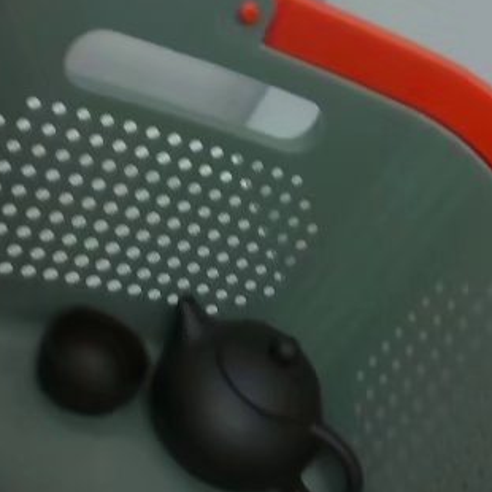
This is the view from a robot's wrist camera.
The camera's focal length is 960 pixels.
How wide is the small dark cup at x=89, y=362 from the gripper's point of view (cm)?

I'd say 4.7 centimetres.

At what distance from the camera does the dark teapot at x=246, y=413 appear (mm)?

It's about 406 millimetres away.

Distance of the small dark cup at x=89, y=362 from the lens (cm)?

41.7 centimetres from the camera.

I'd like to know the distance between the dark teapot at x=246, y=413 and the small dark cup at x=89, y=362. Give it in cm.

~7.2 centimetres

